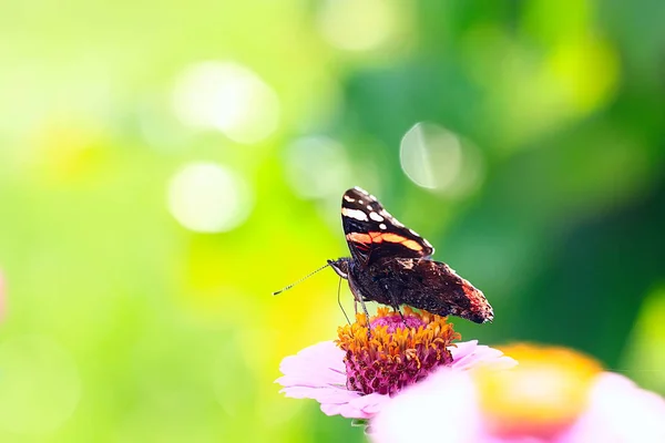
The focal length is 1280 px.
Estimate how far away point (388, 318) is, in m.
0.23
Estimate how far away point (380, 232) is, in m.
0.24
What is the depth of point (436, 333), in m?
0.22
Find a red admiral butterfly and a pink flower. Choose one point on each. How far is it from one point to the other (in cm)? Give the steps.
Red admiral butterfly: pixel (399, 265), depth ≈ 23.5 cm
Pink flower: pixel (378, 362), depth ≈ 22.3 cm
Difference across the image ≈ 1.7 cm
Depth difference = 23.5 - 22.3 = 1.2 cm
Straight-line distance = sqrt(difference across the image^2 + depth difference^2) = sqrt(1.7^2 + 1.2^2) = 2.1 cm
